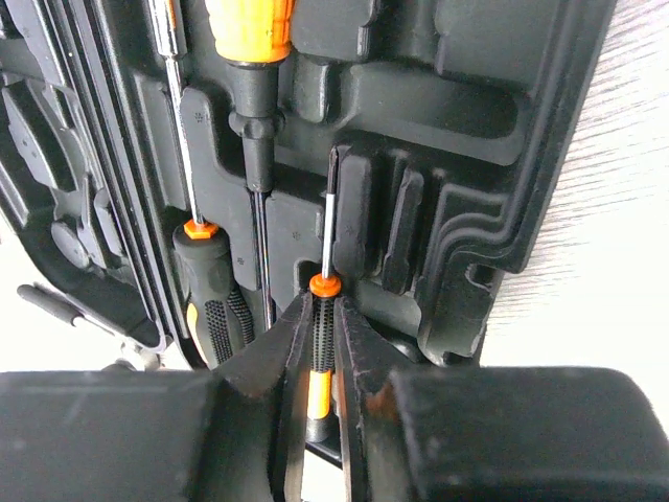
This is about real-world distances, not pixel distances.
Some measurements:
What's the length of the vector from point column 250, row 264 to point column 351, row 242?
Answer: 2.0 inches
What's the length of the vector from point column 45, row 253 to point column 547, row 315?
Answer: 12.3 inches
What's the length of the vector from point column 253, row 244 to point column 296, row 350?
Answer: 2.7 inches
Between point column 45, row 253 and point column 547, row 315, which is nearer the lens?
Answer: point column 547, row 315
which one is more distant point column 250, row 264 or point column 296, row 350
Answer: point column 250, row 264
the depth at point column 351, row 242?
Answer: 5.0 inches
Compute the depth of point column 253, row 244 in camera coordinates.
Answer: 6.1 inches
